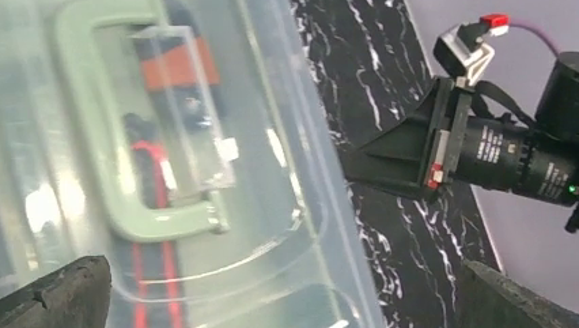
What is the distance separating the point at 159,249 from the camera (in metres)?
0.262

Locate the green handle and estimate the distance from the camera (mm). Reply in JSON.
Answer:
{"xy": [87, 110], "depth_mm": 254}

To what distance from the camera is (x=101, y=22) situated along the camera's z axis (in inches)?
10.53

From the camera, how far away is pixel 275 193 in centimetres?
31.3

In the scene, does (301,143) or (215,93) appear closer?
(215,93)

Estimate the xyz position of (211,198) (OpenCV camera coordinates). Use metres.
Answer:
(-0.037, 0.017, 0.281)

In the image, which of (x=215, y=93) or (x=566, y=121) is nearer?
(x=215, y=93)

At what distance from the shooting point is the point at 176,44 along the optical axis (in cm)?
29.0

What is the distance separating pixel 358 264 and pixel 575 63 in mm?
243

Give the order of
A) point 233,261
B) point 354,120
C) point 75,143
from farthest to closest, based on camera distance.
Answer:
point 354,120, point 233,261, point 75,143

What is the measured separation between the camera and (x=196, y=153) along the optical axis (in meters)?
0.282

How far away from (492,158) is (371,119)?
0.255 metres

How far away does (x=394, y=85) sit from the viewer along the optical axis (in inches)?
30.12

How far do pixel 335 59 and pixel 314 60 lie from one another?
0.115 ft

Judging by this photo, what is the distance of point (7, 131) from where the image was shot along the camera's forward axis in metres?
0.235

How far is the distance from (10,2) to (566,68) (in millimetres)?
373

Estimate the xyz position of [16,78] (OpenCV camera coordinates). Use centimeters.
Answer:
(-11.1, -3.5, 24.1)

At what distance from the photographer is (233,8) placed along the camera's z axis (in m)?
0.325
